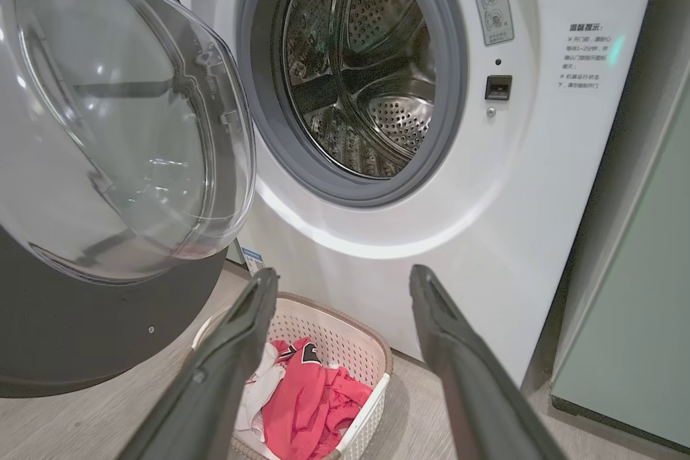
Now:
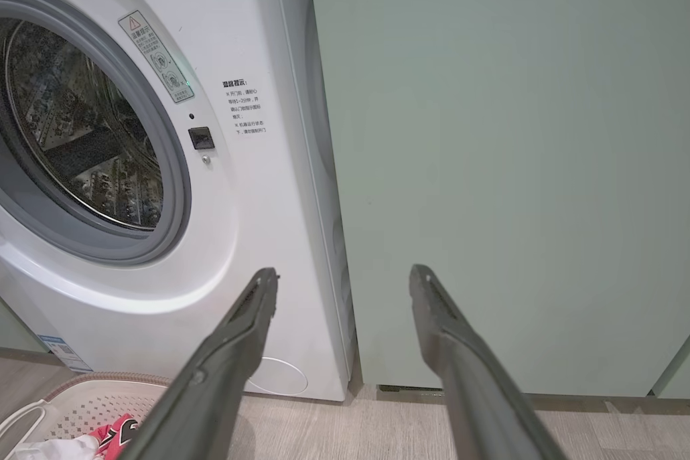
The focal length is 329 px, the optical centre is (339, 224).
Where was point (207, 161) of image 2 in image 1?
[491, 114]
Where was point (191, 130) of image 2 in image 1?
[489, 78]
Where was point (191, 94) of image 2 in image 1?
[510, 37]
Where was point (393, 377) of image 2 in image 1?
[595, 401]
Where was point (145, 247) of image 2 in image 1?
[372, 193]
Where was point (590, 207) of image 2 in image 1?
out of view
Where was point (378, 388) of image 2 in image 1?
[551, 402]
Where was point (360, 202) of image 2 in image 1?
[680, 194]
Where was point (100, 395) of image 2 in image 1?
[288, 312]
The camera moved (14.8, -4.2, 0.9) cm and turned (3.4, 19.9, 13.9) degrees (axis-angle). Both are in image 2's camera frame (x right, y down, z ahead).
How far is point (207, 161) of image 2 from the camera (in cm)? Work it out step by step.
Same point in image 1: (491, 114)
Lens distortion: small
Without the rotation = (491, 114) rotated by (-3.4, -19.9, -13.9) degrees = (342, 126)
Disparity in x = 342 − 207 = 135 px
Pixels from centre = 342 − 339 = 3 px
Depth = (focal length × move right − pixels from centre × move ahead) / disparity = (329 × 14.8 − 3 × 0.9) / 135 = (4869.2 − 2.7) / 135 = 4866.5 / 135 = 36.0 cm
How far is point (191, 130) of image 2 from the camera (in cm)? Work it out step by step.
Same point in image 1: (489, 78)
Lens distortion: small
Without the rotation = (489, 78) rotated by (-3.4, -19.9, -13.9) degrees = (332, 95)
Disparity in x = 332 − 191 = 141 px
Pixels from centre = 332 − 339 = -7 px
Depth = (focal length × move right − pixels from centre × move ahead) / disparity = (329 × 14.8 − (-7) × 0.9) / 141 = (4869.2 − (-6.3)) / 141 = 4875.5 / 141 = 34.6 cm
